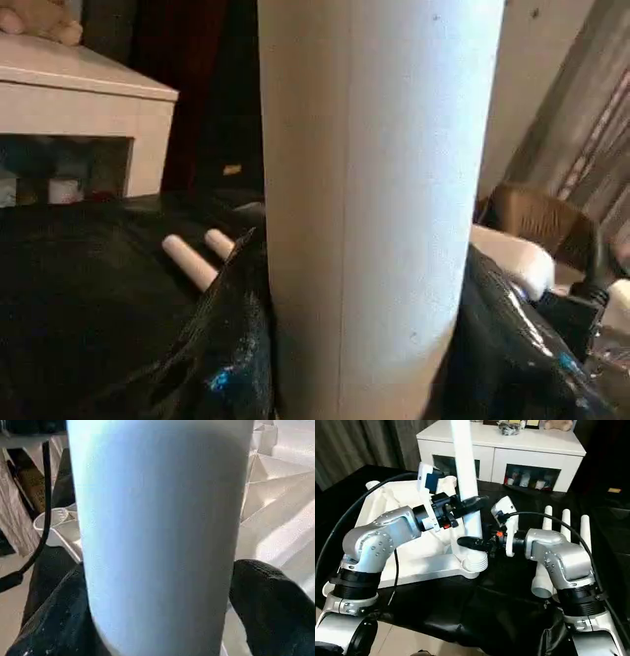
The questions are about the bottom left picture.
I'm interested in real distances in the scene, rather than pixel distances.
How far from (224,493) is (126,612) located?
36mm

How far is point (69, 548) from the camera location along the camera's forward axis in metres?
0.373

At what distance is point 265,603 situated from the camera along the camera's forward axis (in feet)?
0.252

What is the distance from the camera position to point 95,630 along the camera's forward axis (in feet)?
0.235

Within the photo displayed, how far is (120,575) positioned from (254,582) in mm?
47

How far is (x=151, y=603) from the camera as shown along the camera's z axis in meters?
0.061

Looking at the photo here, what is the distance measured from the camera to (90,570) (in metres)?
0.066

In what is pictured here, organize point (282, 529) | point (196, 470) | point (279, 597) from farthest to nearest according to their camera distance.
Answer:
point (282, 529) > point (279, 597) > point (196, 470)

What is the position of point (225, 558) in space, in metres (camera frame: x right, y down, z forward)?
(0.017, 0.005, 0.064)

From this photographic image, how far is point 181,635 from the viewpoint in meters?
0.066

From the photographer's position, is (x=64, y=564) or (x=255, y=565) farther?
(x=64, y=564)

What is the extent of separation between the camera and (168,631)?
6.5cm

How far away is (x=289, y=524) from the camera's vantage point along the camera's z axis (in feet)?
1.207

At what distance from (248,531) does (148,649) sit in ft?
1.065

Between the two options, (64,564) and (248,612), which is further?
(64,564)

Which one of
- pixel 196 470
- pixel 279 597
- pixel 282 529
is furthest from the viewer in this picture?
pixel 282 529

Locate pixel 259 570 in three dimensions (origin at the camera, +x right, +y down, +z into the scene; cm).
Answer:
(3.4, 1.1, 8.7)

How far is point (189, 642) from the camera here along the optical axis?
0.068 m

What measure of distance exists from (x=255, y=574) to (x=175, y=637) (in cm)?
3.7

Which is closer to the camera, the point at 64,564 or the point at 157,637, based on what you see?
the point at 157,637

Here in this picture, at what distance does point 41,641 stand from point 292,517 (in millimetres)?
392

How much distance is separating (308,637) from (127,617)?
0.044 meters

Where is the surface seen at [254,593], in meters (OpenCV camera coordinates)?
(0.031, 0.018, 0.083)
